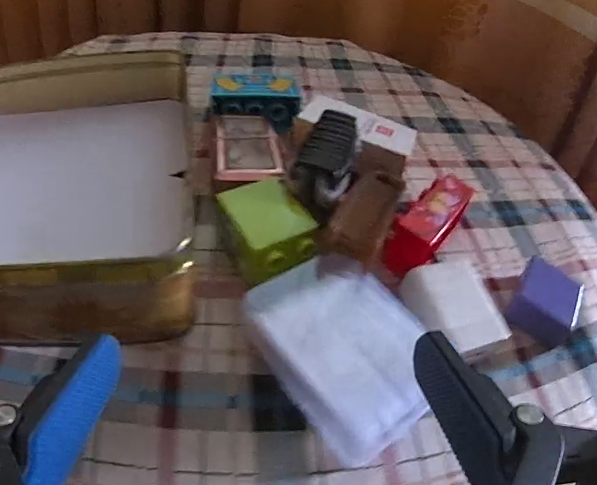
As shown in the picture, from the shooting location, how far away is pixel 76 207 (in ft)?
0.59

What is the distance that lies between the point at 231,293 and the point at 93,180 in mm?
107

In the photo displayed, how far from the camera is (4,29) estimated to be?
1.890 feet

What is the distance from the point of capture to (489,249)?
0.21 metres

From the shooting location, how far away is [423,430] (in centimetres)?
13.8

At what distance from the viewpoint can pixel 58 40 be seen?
59.1 cm

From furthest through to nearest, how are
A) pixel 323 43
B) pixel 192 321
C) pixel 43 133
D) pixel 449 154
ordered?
pixel 323 43
pixel 449 154
pixel 43 133
pixel 192 321

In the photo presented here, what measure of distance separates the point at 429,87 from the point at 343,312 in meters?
0.30

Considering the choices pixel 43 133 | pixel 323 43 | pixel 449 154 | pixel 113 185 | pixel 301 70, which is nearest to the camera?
pixel 113 185

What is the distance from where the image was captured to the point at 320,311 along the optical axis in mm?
140

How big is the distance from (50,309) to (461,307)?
0.17 m

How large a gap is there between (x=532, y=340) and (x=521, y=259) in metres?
0.06

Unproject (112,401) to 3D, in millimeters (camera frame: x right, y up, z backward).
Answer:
(-71, -63, -127)

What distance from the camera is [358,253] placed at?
16.2cm

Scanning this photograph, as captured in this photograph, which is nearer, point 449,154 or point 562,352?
point 562,352

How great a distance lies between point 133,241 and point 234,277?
0.05m

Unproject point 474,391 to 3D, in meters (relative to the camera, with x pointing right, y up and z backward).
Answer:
(0.042, -0.035, -0.079)

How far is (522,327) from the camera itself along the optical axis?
0.578 feet

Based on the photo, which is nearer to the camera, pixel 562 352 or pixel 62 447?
pixel 62 447

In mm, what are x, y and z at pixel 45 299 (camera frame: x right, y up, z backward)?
(-88, -21, -112)

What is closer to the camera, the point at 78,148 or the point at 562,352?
the point at 562,352

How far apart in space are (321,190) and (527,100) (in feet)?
1.59

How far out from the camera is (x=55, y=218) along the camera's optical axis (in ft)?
0.56
